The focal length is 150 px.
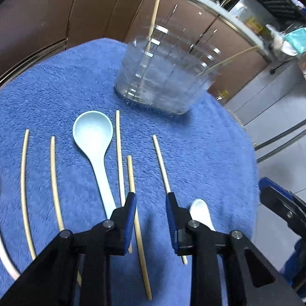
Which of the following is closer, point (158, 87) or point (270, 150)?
point (158, 87)

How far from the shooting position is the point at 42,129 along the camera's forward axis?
0.152 m

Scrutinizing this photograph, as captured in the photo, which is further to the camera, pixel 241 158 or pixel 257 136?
pixel 257 136

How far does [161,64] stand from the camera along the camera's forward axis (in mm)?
166

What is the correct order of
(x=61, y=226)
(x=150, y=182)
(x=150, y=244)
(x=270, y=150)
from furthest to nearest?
(x=270, y=150) > (x=150, y=182) > (x=150, y=244) > (x=61, y=226)

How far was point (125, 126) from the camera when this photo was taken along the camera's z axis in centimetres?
21.0

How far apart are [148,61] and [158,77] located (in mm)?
28

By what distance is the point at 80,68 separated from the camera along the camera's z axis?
0.742ft

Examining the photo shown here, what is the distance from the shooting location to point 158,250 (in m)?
0.149

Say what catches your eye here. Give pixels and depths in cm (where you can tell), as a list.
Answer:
- blue towel (59, 90): 18.7 cm
- light blue spoon (96, 150): 16.4 cm
- white spoon (200, 212): 18.5 cm
- wire utensil basket (164, 70)

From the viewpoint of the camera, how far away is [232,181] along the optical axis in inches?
10.27

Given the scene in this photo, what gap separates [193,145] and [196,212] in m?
0.121

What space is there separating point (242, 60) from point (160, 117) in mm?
887

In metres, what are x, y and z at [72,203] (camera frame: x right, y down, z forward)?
(-0.089, 0.055, 0.135)

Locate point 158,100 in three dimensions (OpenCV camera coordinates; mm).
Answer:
(10, -85, 224)

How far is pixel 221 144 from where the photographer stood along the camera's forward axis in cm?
29.5

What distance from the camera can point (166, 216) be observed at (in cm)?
17.4

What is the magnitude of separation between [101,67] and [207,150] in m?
0.275
